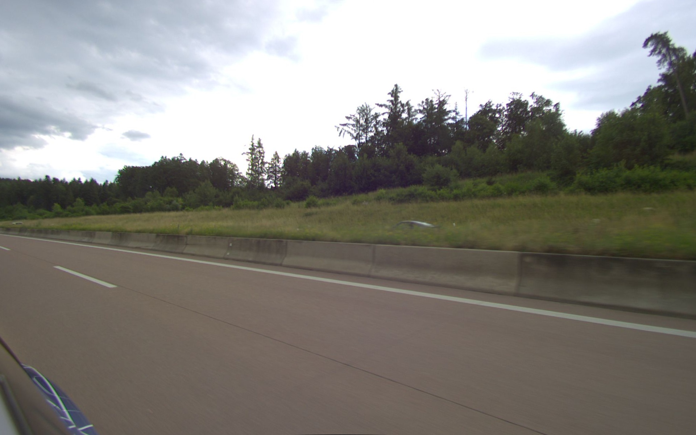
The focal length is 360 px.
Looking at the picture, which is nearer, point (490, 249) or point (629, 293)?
point (629, 293)

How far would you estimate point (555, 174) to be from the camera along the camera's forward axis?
4410 cm

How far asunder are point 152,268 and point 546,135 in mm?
56649

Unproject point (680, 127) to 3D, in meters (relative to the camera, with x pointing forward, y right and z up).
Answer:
(47.00, 43.93, 11.26)

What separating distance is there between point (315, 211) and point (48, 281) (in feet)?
142

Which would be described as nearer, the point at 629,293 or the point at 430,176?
the point at 629,293

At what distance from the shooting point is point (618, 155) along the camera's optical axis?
3768 cm

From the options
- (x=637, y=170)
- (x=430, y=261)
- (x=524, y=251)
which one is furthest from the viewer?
(x=637, y=170)

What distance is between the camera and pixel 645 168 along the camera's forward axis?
3162 centimetres

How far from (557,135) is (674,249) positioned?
5326cm

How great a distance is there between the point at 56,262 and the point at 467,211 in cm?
3197

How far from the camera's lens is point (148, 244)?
1916 cm

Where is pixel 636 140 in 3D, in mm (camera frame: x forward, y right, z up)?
(36391, 29534, 7417)

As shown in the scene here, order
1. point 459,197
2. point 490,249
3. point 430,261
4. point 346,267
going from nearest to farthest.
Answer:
1. point 490,249
2. point 430,261
3. point 346,267
4. point 459,197

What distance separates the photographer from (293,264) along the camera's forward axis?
11058mm

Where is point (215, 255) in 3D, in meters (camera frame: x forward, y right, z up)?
(14.10, -4.94, -1.50)

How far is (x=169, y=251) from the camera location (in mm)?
17016

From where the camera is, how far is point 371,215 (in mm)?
43665

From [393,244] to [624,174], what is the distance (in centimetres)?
3222

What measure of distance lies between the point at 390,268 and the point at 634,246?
468cm

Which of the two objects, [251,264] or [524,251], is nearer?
[524,251]

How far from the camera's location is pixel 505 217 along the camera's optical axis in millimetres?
31943

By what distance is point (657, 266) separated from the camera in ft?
18.4
